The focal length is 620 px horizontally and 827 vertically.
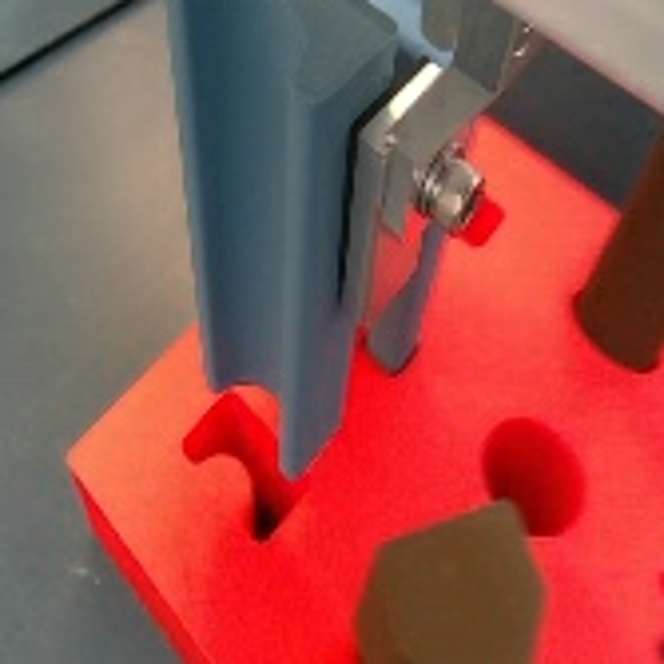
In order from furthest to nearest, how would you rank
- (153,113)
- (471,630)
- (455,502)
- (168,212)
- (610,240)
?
(153,113), (168,212), (610,240), (455,502), (471,630)

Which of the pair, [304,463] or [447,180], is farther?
[304,463]

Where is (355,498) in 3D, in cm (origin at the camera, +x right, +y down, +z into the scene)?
(0.8, 4.3, 21.6)

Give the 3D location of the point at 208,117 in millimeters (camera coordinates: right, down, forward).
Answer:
(-26, -34, 130)

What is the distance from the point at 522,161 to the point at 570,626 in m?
0.165

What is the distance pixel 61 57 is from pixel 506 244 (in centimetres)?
29.1

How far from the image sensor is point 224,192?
0.471 ft

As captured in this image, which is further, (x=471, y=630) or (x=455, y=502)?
(x=455, y=502)

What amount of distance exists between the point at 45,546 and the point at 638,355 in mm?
243

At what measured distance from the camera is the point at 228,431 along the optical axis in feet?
0.776

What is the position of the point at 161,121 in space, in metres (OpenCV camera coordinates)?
(-0.103, -0.096, 0.366)

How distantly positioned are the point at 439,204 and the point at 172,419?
14.0 centimetres

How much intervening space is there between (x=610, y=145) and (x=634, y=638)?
0.687ft

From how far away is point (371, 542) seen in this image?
0.688ft

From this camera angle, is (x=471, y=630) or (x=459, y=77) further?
(x=471, y=630)

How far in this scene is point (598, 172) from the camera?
1.120 feet

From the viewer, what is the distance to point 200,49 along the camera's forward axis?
0.392ft

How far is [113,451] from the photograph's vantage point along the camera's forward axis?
0.214 m

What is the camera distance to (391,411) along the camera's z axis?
0.234 meters

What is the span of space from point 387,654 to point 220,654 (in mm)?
59

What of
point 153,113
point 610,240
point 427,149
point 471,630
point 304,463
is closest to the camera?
point 427,149

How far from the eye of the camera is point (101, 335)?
11.56 inches

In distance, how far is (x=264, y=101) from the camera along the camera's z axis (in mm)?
128
